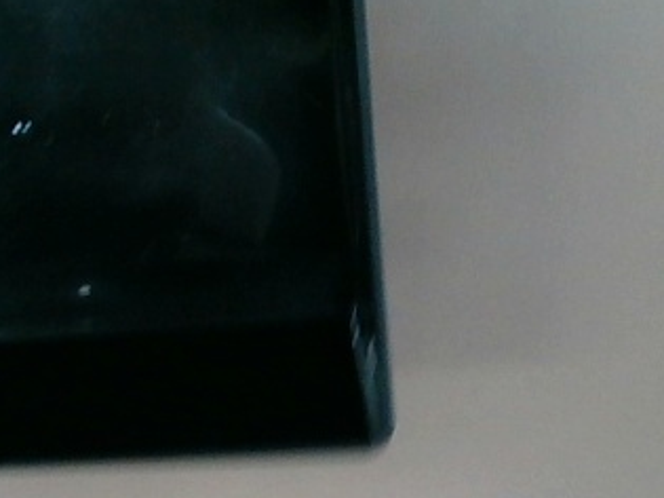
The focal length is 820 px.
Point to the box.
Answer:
(365, 178)

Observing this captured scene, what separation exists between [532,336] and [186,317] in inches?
6.94

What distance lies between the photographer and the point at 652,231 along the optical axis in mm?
404

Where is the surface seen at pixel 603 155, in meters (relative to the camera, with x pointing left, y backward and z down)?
(-0.122, -0.388, -0.042)

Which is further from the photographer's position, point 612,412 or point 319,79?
point 612,412

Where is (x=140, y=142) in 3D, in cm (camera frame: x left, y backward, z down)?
(9.2, -38.4, -5.1)

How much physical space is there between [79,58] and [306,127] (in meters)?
0.11

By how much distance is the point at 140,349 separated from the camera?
41.0cm

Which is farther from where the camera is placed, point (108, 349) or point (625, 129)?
point (108, 349)

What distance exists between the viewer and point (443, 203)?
0.40 m

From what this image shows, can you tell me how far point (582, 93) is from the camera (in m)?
0.38

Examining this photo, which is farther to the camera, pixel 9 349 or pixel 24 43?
pixel 9 349

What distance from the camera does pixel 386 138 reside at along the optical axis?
15.14 inches

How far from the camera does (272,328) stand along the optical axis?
0.42 metres

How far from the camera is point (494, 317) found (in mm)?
421

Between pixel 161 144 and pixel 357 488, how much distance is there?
22.3 centimetres

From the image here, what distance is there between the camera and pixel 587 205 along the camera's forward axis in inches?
15.67

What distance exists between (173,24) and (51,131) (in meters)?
0.08
